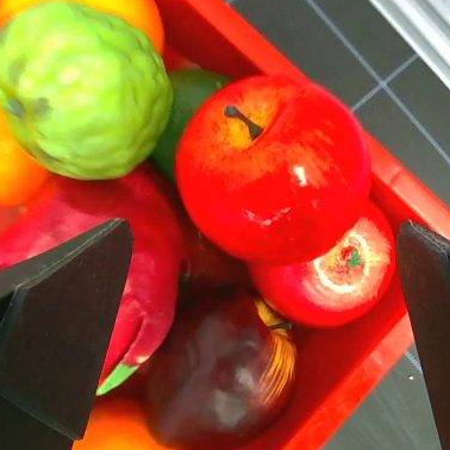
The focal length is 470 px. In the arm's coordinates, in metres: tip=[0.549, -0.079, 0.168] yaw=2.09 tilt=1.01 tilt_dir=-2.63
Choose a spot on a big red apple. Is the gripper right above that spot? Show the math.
Big red apple: at (270, 168)
Spot straight below the gripper: (260, 236)
Offset right in the image ≈ 0.003 m
Offset up in the image ≈ 0.024 m
Image right, in the arm's axes = (cos(yaw), sin(yaw)) = (cos(2.09), sin(2.09)) = (-0.496, 0.868)
Image up, in the arm's axes = (-sin(yaw), cos(yaw)) = (-0.868, -0.496)
Move = offset right × image right + offset up × image up = 0.003 × (-0.496, 0.868) + 0.024 × (-0.868, -0.496) = (-0.022, -0.009) m
New position = tip + move = (0.549, -0.079) + (-0.022, -0.009) = (0.527, -0.088) m
Distance to move = √((-0.022)² + (-0.009)²) = 0.024 m
Lined up (within 0.02 m)? 0.024 ≥ 0.02, so no
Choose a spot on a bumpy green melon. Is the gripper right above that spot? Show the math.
Bumpy green melon: at (77, 91)
Spot straight below the gripper: (260, 236)
Offset right in the image ≈ -0.069 m
Offset up in the image ≈ 0.053 m
Image right, in the arm's axes = (cos(yaw), sin(yaw)) = (cos(2.09), sin(2.09)) = (-0.496, 0.868)
Image up, in the arm's axes = (-sin(yaw), cos(yaw)) = (-0.868, -0.496)
Move = offset right × image right + offset up × image up = -0.069 × (-0.496, 0.868) + 0.053 × (-0.868, -0.496) = (-0.012, -0.086) m
New position = tip + move = (0.549, -0.079) + (-0.012, -0.086) = (0.537, -0.165) m
Distance to move = √((-0.012)² + (-0.086)²) = 0.087 m
Lined up (within 0.02 m)? 0.087 ≥ 0.02, so no
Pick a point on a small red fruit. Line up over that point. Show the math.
Small red fruit: at (327, 269)
Spot straight below the gripper: (260, 236)
Offset right in the image ≈ 0.032 m
Offset up in the image ≈ -0.015 m
Image right, in the arm's axes = (cos(yaw), sin(yaw)) = (cos(2.09), sin(2.09)) = (-0.496, 0.868)
Image up, in the arm's axes = (-sin(yaw), cos(yaw)) = (-0.868, -0.496)
Move = offset right × image right + offset up × image up = 0.032 × (-0.496, 0.868) + (-0.015) × (-0.868, -0.496) = (-0.003, 0.035) m
New position = tip + move = (0.549, -0.079) + (-0.003, 0.035) = (0.546, -0.044) m
Distance to move = √((-0.003)² + 0.035²) = 0.035 m
Lined up to begin with (within 0.02 m)? 0.035 ≥ 0.02, so no
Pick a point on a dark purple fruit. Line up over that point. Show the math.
Dark purple fruit: at (220, 364)
Spot straight below the gripper: (260, 236)
Offset right in the image ≈ -0.018 m
Offset up in the image ≈ -0.060 m
Image right, in the arm's axes = (cos(yaw), sin(yaw)) = (cos(2.09), sin(2.09)) = (-0.496, 0.868)
Image up, in the arm's axes = (-sin(yaw), cos(yaw)) = (-0.868, -0.496)
Move = offset right × image right + offset up × image up = -0.018 × (-0.496, 0.868) + (-0.060) × (-0.868, -0.496) = (0.061, 0.014) m
New position = tip + move = (0.549, -0.079) + (0.061, 0.014) = (0.610, -0.065) m
Distance to move = √(0.061² + 0.014²) = 0.063 m
Lined up to begin with (within 0.02 m)? 0.063 ≥ 0.02, so no
